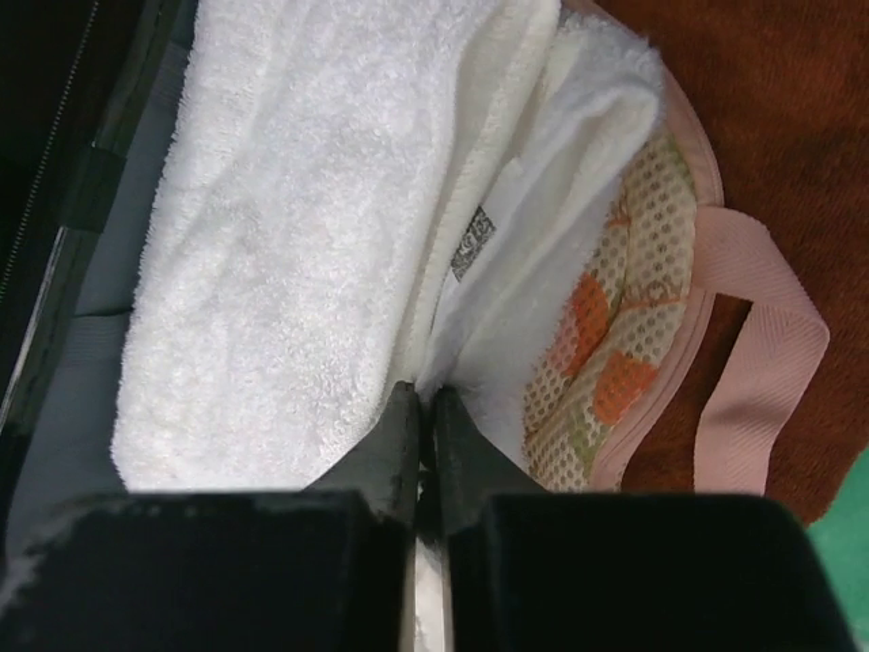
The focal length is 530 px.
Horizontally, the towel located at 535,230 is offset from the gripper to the right.
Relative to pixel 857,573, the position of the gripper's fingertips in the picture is higher.
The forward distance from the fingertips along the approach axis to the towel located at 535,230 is 0.7 in.
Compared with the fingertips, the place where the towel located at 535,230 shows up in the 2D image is higher.
